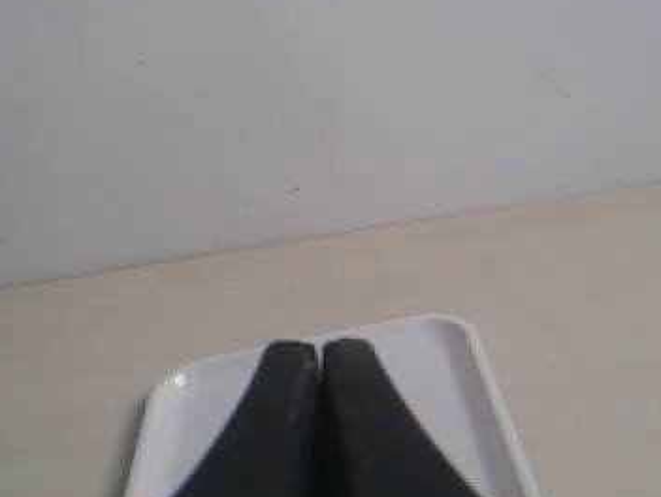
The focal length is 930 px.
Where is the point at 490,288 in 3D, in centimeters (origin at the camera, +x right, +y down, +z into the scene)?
(10.0, 2.5, 58.9)

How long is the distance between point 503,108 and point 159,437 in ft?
1.049

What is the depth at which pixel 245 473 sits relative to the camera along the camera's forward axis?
86mm

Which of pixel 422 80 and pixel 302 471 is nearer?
pixel 302 471

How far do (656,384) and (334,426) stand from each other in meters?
0.416

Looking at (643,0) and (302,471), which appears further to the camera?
(643,0)

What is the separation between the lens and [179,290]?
67.7cm

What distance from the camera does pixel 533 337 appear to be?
53.5cm

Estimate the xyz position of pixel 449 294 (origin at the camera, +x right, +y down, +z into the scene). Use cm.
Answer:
(7.5, 2.9, 59.5)

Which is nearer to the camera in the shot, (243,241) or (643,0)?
(643,0)

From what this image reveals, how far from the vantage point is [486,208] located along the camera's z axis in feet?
2.261

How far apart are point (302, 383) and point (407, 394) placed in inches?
16.11

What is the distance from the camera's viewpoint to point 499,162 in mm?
668

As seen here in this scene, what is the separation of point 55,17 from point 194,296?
0.713ft

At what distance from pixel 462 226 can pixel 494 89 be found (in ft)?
0.335

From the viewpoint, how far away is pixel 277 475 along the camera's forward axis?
86 millimetres

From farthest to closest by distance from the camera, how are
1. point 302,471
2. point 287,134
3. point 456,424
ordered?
point 287,134, point 456,424, point 302,471

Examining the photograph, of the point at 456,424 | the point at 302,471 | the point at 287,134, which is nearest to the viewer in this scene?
the point at 302,471

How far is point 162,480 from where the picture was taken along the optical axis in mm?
486

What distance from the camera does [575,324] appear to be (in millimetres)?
537

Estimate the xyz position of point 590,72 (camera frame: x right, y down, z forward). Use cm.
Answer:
(17.7, -12.0, 62.8)

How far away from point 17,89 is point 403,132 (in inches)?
10.92

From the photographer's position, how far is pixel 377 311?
595 millimetres
